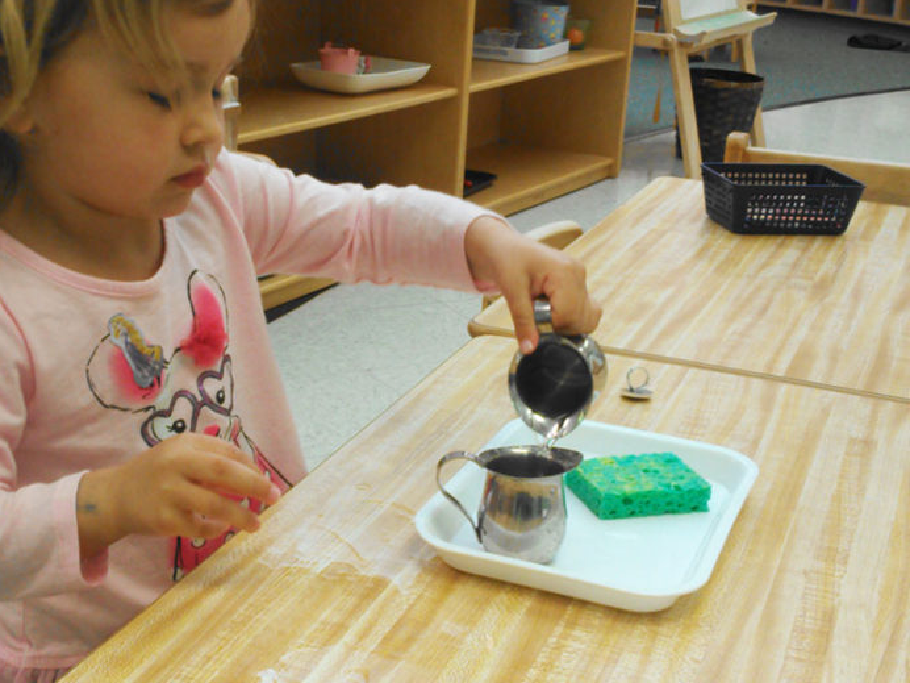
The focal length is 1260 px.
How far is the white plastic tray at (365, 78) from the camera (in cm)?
340.2
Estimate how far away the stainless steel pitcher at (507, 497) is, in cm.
83.3
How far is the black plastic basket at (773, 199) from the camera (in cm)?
167.7
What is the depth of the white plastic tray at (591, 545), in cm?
87.3
